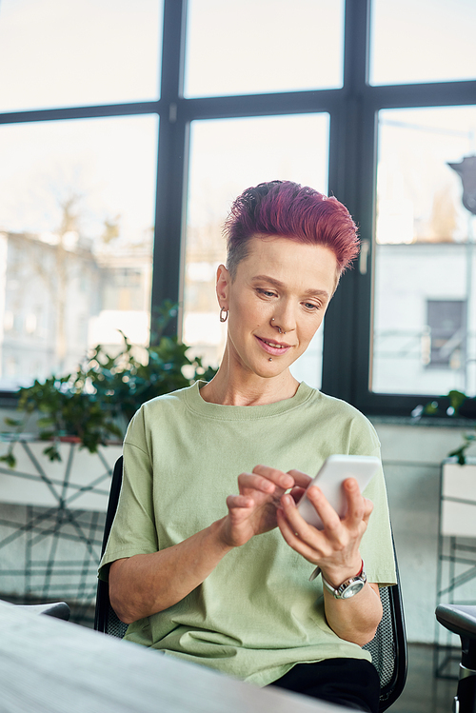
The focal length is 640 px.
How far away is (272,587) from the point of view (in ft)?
3.30

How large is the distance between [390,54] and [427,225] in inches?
32.5

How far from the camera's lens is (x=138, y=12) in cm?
334

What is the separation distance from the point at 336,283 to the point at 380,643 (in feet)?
2.07

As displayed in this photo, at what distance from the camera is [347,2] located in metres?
3.01

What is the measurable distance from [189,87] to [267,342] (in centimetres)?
252

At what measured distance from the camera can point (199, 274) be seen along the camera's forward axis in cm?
317

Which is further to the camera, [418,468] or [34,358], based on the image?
[34,358]

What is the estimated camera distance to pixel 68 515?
121 inches

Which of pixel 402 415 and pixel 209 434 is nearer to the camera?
pixel 209 434

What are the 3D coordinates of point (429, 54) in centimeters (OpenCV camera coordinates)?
(88, -138, 294)

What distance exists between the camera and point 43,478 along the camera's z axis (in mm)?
2709

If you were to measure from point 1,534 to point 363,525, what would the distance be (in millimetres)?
2777

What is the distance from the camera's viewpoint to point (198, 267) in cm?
317

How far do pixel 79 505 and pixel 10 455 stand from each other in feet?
1.15

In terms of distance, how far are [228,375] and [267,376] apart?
11 cm

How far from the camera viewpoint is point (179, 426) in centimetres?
117

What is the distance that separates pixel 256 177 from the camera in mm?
3158

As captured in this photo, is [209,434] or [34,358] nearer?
[209,434]

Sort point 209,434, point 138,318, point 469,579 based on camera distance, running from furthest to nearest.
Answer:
1. point 138,318
2. point 469,579
3. point 209,434

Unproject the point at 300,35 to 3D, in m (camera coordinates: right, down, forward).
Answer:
(0.30, -1.55, 3.11)

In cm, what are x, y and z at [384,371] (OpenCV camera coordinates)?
(66, 7, 291)

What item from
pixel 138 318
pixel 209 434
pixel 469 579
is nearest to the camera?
pixel 209 434
